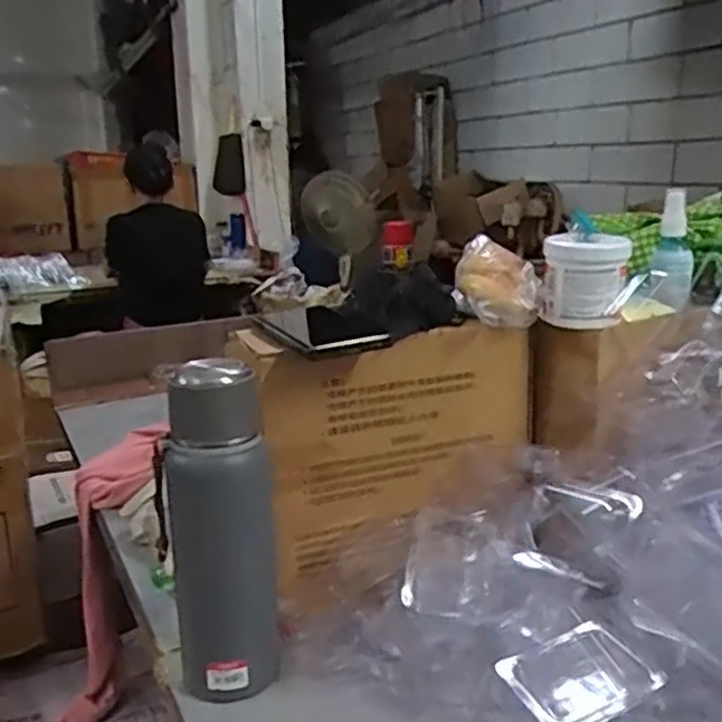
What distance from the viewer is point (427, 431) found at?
72.9 cm

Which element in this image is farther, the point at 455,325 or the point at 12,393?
the point at 12,393

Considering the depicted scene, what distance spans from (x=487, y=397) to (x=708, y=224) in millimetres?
310

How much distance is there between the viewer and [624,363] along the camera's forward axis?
2.318ft

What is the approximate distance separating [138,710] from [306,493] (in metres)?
0.64

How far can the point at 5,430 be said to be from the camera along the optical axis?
105.6 cm

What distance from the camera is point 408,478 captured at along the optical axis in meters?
0.74

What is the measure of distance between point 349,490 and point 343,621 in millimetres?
128

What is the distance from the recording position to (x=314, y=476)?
2.296ft

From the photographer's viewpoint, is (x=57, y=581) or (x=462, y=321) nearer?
(x=462, y=321)

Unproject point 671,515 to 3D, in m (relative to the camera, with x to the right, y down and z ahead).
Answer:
(0.253, 0.126, 0.604)

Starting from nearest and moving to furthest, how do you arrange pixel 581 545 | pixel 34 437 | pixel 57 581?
pixel 581 545
pixel 57 581
pixel 34 437

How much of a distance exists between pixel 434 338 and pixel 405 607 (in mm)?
250

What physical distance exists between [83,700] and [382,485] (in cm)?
70.3

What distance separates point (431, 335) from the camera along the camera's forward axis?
0.71 meters

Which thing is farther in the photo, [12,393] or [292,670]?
[12,393]

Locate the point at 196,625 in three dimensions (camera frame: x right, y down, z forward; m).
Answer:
(-0.153, 0.245, 0.688)

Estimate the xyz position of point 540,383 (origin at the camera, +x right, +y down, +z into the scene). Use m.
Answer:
(0.184, 0.023, 0.758)

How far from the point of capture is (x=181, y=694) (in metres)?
0.62

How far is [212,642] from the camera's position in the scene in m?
0.69

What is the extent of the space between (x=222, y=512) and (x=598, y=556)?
333 millimetres

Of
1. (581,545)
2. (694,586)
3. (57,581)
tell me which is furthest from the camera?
(57,581)

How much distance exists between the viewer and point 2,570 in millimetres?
1129
